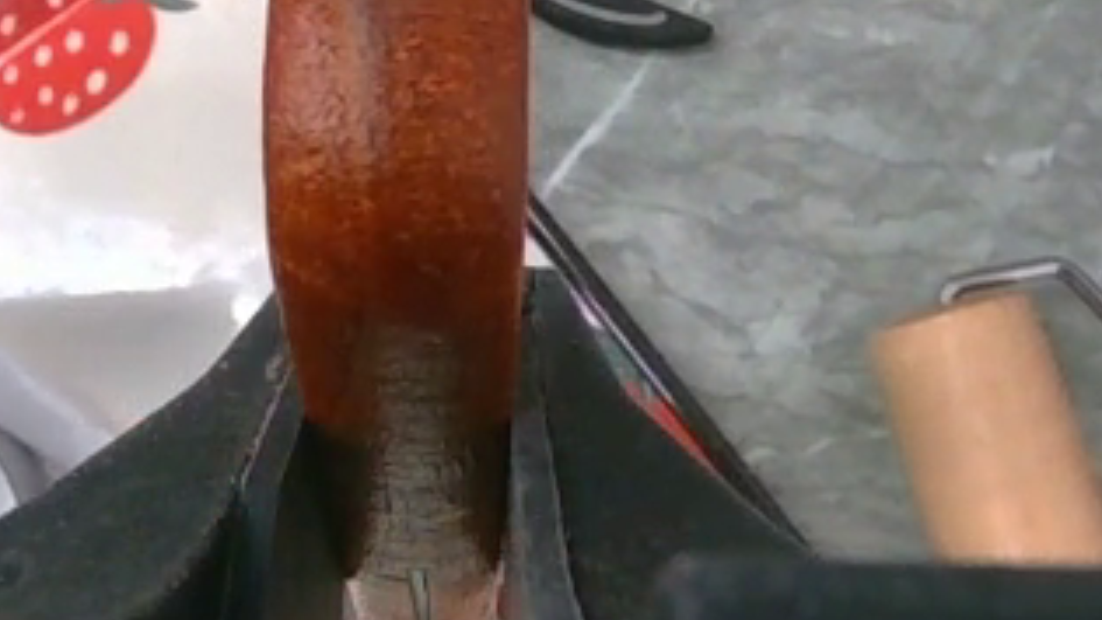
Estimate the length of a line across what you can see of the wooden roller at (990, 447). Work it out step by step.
Actual size ~ 3.8 cm
Endpoints: (909, 475), (1075, 419)
Apparent size = sqrt((1075 - 909)**2 + (475 - 419)**2) = 175 px
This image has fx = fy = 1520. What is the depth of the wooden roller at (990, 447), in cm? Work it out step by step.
Distance from the camera = focal length * actual size / apparent size = 1520 * 3.8 / 175 = 33.0 cm
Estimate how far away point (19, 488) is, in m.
0.379
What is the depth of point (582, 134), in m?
0.399
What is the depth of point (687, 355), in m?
0.381
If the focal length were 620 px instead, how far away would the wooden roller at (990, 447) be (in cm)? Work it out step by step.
Distance from the camera = focal length * actual size / apparent size = 620 * 3.8 / 175 = 13.5 cm
